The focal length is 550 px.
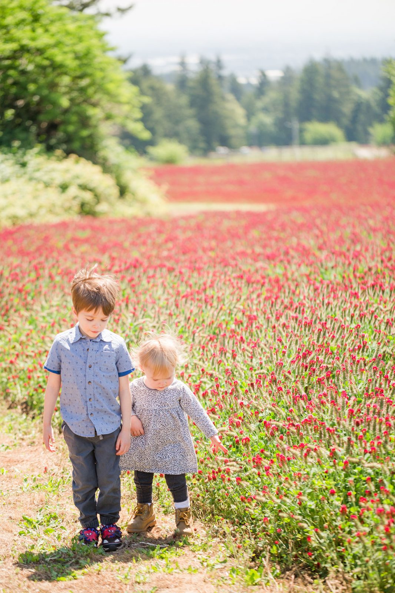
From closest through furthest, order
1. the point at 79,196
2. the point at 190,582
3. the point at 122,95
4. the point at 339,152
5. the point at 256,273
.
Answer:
the point at 190,582
the point at 256,273
the point at 79,196
the point at 122,95
the point at 339,152

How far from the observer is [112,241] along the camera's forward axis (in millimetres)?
8656

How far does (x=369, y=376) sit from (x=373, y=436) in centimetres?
59

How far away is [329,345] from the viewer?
3.87 metres

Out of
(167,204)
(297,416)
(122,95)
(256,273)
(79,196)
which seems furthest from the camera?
(167,204)

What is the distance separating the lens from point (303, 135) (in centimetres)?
7762

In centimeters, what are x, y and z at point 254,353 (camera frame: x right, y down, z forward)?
(41, 41, 393)

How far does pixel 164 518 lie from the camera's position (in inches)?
130

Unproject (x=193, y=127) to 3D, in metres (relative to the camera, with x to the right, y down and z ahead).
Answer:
(-0.59, -23.48, 76.00)

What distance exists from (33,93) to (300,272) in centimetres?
1160

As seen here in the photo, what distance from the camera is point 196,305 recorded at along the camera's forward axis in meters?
5.13

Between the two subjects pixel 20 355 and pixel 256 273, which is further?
pixel 256 273

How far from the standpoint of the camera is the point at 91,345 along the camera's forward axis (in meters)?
2.91

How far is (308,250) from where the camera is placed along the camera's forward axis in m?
7.27

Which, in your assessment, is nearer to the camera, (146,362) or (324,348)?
(146,362)

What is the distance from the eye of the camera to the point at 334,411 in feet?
9.55

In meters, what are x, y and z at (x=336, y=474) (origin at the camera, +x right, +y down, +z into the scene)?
(0.67, 0.86, 2.64)

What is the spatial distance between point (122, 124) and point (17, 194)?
23.8 ft

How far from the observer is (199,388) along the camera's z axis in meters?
3.73

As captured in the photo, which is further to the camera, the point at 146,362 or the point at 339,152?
the point at 339,152

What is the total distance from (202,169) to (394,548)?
38199mm

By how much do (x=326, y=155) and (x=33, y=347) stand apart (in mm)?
56385

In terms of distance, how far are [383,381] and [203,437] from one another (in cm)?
117
